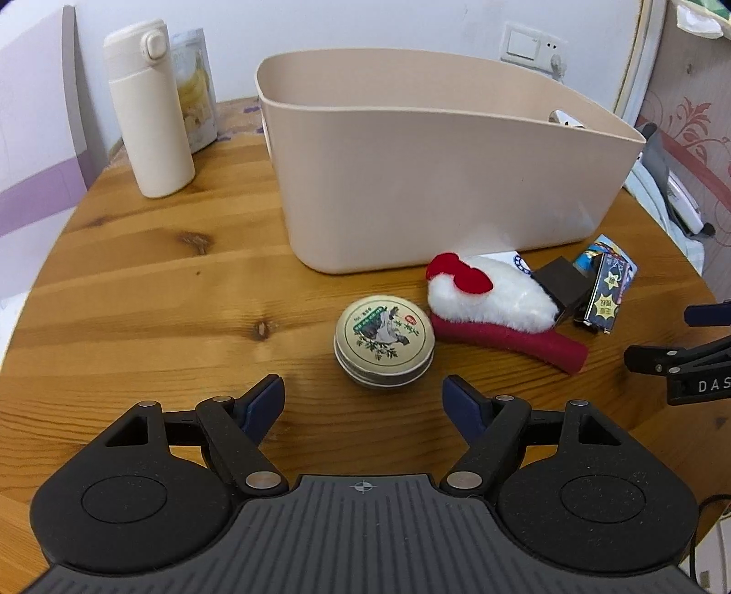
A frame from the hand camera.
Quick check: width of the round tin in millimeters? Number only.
52
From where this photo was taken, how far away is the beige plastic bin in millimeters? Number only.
152
